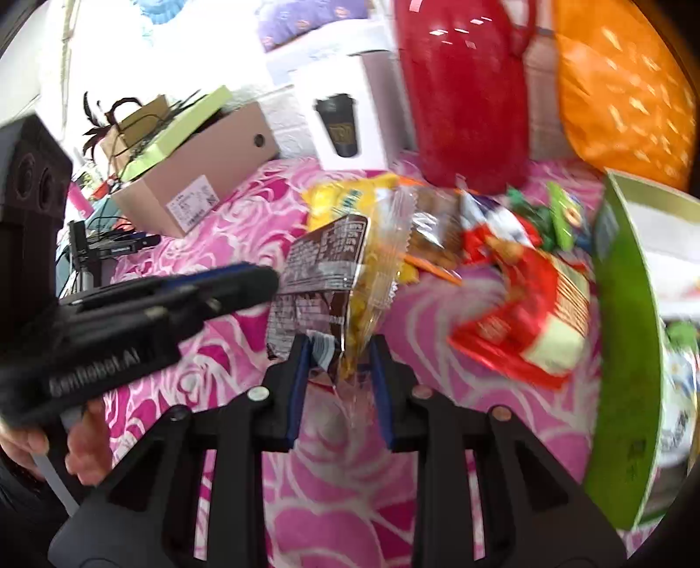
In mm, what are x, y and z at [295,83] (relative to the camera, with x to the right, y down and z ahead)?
(-51, -230, 262)

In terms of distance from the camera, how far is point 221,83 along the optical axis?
391 millimetres

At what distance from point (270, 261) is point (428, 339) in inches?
6.32

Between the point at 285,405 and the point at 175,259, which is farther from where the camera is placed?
the point at 175,259

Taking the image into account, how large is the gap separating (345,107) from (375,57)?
7.5 cm

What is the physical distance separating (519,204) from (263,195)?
0.307 m

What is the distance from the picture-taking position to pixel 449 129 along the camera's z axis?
214 mm

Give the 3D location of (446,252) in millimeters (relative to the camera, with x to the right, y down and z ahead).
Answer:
(75, -15, 175)

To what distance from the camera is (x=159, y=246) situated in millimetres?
380

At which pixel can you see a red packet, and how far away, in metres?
(525, 324), 0.106 metres

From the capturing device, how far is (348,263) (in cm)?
11.0

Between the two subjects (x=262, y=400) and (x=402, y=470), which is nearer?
(x=262, y=400)

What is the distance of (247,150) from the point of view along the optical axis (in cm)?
42.1

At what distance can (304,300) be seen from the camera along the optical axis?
0.400 feet

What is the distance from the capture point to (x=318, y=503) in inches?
4.34

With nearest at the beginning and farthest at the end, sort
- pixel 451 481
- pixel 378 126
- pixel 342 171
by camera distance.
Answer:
pixel 451 481 → pixel 378 126 → pixel 342 171

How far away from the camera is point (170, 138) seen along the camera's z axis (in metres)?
0.292

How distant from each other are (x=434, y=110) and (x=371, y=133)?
3.40 inches
